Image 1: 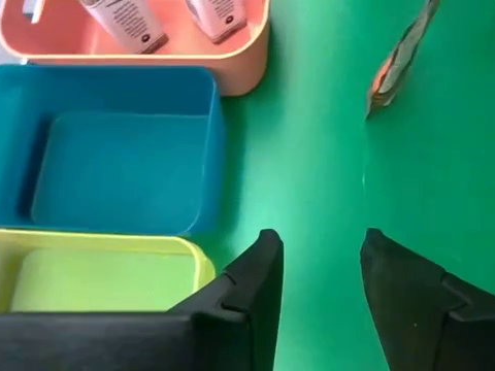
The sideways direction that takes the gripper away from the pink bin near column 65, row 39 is right.
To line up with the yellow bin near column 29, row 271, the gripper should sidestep left.
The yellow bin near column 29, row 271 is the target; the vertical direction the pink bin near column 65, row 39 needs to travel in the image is down.
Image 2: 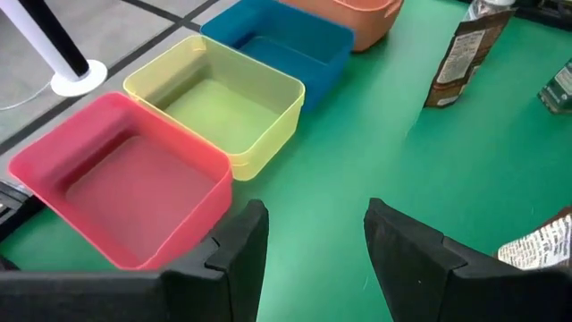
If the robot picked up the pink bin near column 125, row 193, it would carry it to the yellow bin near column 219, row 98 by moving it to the right in the frame.
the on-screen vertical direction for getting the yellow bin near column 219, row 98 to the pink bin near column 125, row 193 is down
